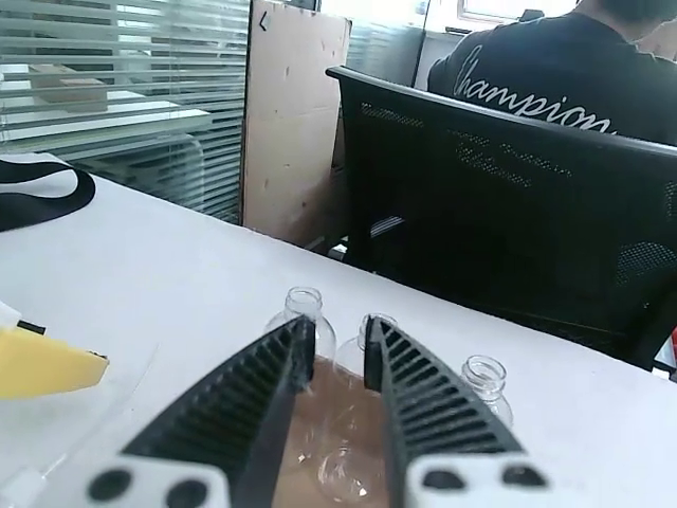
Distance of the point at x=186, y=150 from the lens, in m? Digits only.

1.146

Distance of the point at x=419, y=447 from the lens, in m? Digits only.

0.085

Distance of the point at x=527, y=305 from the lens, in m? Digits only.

0.654

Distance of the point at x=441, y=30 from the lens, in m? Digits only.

2.123

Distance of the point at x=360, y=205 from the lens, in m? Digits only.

0.711

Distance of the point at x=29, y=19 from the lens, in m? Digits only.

0.735

